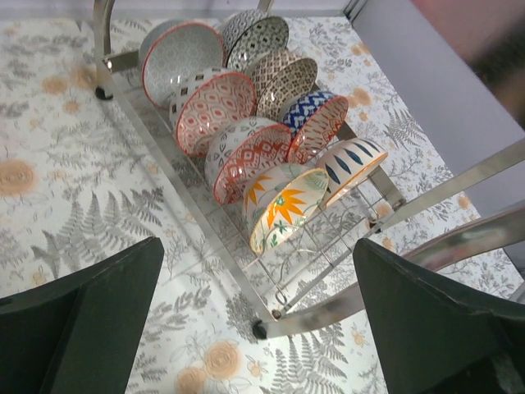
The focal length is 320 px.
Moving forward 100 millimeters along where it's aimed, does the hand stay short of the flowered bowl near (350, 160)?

yes

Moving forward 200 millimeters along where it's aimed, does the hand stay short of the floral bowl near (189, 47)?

yes

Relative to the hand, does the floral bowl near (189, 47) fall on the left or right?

Easy: left.

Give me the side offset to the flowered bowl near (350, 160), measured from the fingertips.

10.7 centimeters to the right or so.

